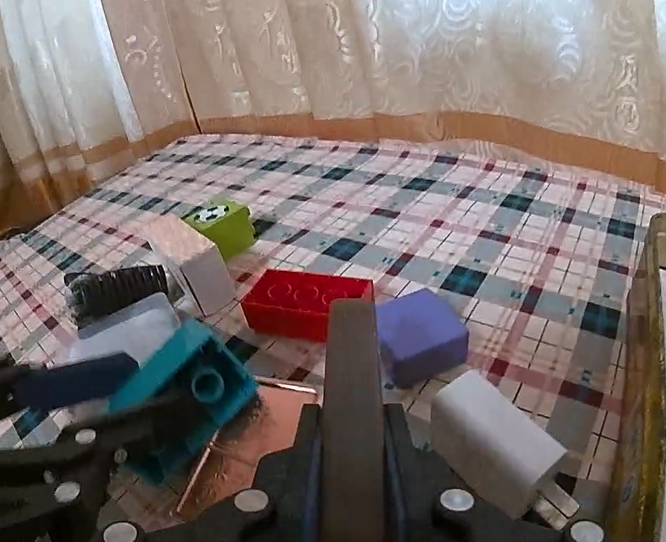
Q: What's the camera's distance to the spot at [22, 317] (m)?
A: Close to 0.298 meters.
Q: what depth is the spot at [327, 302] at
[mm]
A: That's 219 millimeters.
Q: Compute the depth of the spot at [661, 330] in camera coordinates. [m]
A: Looks like 0.121 meters.
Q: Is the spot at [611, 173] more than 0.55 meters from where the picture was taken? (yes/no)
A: No
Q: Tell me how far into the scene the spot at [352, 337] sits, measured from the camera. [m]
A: It's about 0.132 meters away.
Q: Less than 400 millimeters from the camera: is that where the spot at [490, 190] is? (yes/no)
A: Yes
